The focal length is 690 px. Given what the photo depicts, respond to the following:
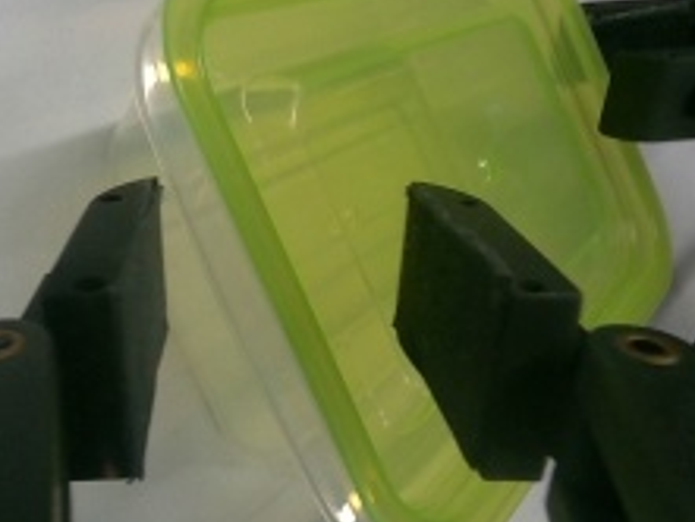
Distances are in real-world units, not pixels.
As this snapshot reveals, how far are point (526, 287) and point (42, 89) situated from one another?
10.3cm

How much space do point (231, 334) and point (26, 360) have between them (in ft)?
0.28

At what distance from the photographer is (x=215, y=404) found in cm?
14.6

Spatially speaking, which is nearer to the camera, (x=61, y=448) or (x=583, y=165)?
(x=61, y=448)

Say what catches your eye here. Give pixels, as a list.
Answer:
- lime-green lid (391,143)

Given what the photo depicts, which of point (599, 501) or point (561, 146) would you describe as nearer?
point (599, 501)

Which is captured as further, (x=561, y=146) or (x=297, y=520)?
(x=561, y=146)

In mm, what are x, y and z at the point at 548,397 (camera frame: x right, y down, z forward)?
(23, 16, 86)

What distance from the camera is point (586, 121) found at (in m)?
0.21

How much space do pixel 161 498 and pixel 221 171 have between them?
7.2cm

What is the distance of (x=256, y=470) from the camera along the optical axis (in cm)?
15.1

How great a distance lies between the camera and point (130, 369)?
0.254 feet

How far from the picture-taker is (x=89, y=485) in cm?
12.2

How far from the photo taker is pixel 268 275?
4.16 inches

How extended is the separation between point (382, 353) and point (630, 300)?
7.1 centimetres

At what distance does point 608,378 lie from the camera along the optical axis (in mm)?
76

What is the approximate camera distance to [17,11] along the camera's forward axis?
0.430 feet

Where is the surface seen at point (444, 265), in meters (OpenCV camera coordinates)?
(0.013, 0.001, 0.098)
